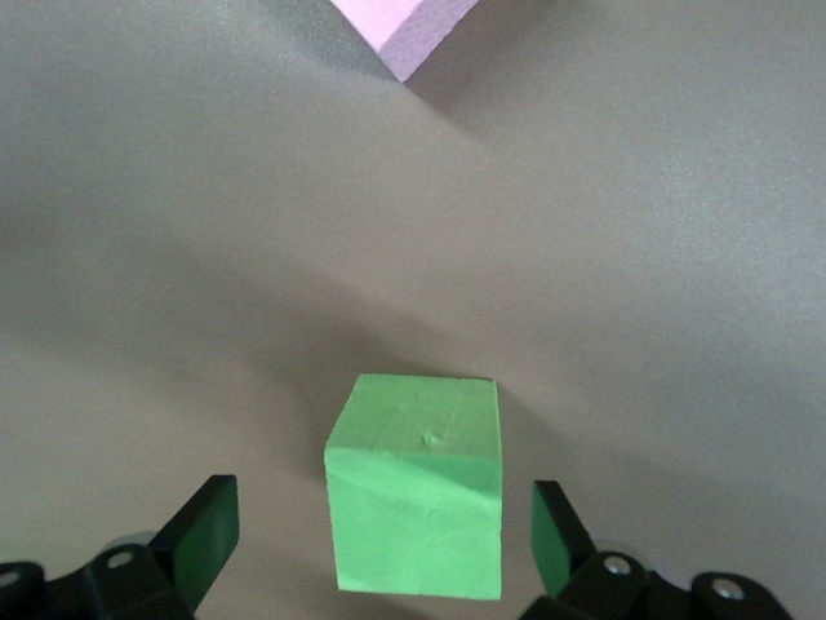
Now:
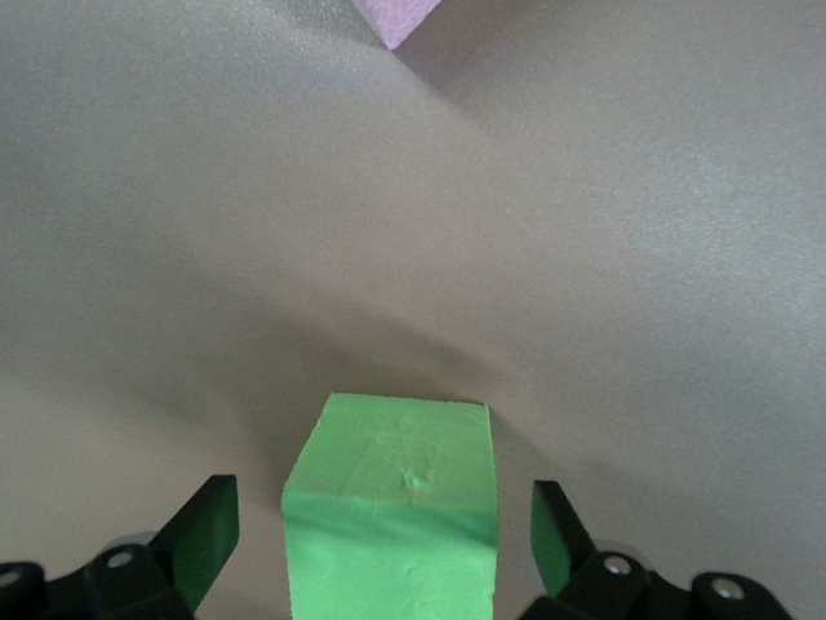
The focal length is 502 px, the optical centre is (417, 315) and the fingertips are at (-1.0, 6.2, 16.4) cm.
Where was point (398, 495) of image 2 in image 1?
[418, 449]
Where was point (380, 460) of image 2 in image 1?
[403, 423]
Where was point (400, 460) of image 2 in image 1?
[420, 423]
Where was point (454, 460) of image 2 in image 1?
[466, 423]
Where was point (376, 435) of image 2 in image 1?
[399, 405]
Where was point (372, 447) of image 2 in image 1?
[396, 414]
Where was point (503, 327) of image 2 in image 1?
[507, 312]
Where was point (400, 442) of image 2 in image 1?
[420, 410]
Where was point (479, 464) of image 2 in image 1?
[487, 425]
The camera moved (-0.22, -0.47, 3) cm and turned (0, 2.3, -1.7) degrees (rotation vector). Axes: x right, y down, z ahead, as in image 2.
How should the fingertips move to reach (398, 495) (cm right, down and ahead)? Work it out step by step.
Same point in image 1: (418, 449)
Lens distortion: small
With the camera's turn undone = (418, 449) rotated by (0, -2.3, 1.7) degrees = (394, 449)
Shift in y = 449 - 495 = -46 px
Pixels from centre = 449 - 315 = 134 px
Depth = (focal length × move down - pixels from centre × move ahead) / shift = (502 × (-0.47) - 134 × 3) / (-46) = (-235.94 - 402) / (-46) = -637.94 / (-46) = 13.9 cm
Right of the camera = (x - centre x) × depth / focal length = (398 - 417) × 13.9 / 502 = -0.5 cm
Down from the camera = (y - centre y) × depth / focal length = (495 - 315) × 13.9 / 502 = 5.0 cm
From the fingertips = (right, down, depth) - fingertips = (-0.5, 5.0, 13.9) - (-1.0, 6.2, 16.4) = (0.5, -1.2, -2.5) cm
Between the fingers? maybe
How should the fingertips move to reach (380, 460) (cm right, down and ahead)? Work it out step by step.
Same point in image 1: (403, 423)
Lens distortion: small
With the camera's turn undone = (403, 423) rotated by (0, -2.3, 1.7) degrees = (380, 422)
Shift in y = 422 - 460 = -38 px
Pixels from centre = 422 - 315 = 107 px
Depth = (focal length × move down - pixels from centre × move ahead) / shift = (502 × (-0.47) - 107 × 3) / (-38) = (-235.94 - 321) / (-38) = -556.94 / (-38) = 14.7 cm
Right of the camera = (x - centre x) × depth / focal length = (380 - 417) × 14.7 / 502 = -1.1 cm
Down from the camera = (y - centre y) × depth / focal length = (460 - 315) × 14.7 / 502 = 4.2 cm
From the fingertips = (right, down, depth) - fingertips = (-1.1, 4.2, 14.7) - (-1.0, 6.2, 16.4) = (-0.1, -2.0, -1.7) cm
Between the fingers? no
